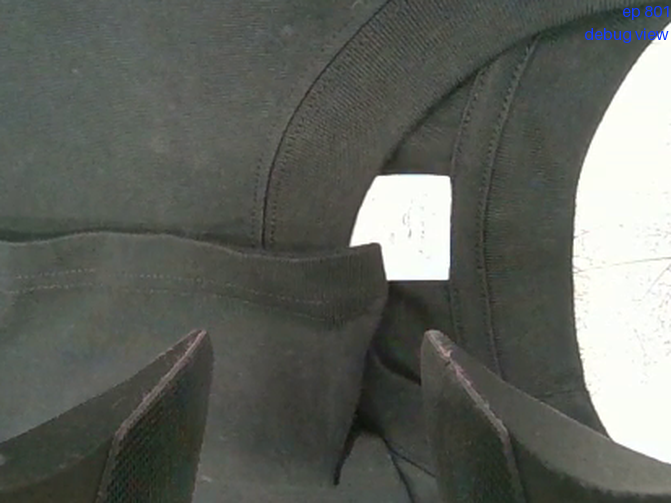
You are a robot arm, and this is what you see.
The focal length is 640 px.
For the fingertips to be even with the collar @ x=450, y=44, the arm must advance 0.06 m.
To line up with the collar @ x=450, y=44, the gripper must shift right.
